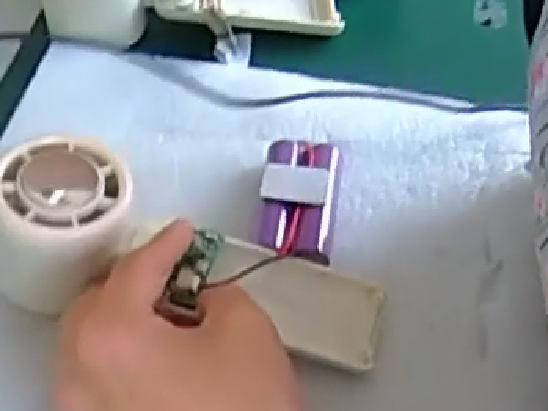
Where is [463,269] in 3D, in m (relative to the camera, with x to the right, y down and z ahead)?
(0.084, 0.028, 0.406)

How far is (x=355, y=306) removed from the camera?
0.380 meters

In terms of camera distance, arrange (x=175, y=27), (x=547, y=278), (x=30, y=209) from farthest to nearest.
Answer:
(x=175, y=27), (x=30, y=209), (x=547, y=278)

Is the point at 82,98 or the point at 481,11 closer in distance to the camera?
the point at 82,98

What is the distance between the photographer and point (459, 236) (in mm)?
420

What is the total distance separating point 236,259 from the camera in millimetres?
384

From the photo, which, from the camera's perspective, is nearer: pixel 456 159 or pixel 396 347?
pixel 396 347

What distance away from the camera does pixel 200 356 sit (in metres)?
0.306

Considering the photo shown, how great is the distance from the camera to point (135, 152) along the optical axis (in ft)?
1.475

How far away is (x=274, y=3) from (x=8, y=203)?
0.242 meters

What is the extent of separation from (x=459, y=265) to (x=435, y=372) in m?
0.057

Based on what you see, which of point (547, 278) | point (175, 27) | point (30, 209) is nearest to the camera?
point (547, 278)

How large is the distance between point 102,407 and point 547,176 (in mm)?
164

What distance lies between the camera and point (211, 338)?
1.032ft

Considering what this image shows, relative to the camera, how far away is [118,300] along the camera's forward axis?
320 millimetres

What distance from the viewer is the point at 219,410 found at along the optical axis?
0.293 metres

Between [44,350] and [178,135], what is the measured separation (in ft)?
0.433

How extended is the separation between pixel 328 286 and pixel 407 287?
3.6 centimetres

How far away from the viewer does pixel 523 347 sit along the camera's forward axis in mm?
377

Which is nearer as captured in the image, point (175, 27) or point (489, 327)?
point (489, 327)

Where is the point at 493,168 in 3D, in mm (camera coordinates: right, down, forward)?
(108, -18, 451)

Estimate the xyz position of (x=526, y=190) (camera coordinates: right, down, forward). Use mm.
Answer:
(120, -7, 436)

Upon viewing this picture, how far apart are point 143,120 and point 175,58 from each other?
0.155ft
